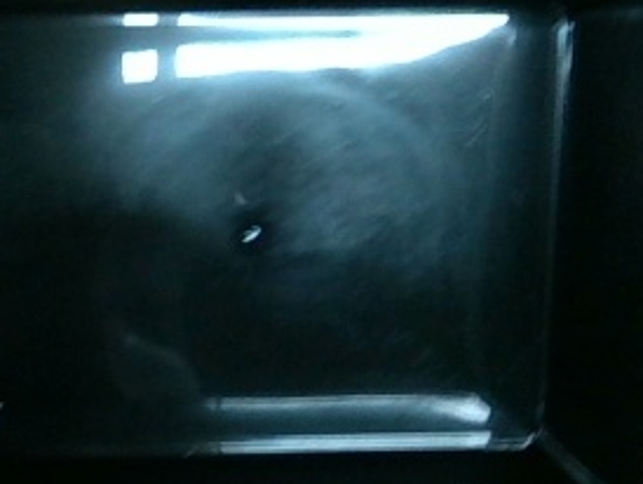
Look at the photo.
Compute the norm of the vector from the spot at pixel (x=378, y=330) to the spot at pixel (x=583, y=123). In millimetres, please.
136 millimetres.
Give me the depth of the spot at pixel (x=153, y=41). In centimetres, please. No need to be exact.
43 centimetres.
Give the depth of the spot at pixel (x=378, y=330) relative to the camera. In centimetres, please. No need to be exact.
47 centimetres.
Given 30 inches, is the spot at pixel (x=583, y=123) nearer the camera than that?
Yes.
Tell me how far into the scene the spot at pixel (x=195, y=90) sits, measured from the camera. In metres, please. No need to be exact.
0.43 metres.
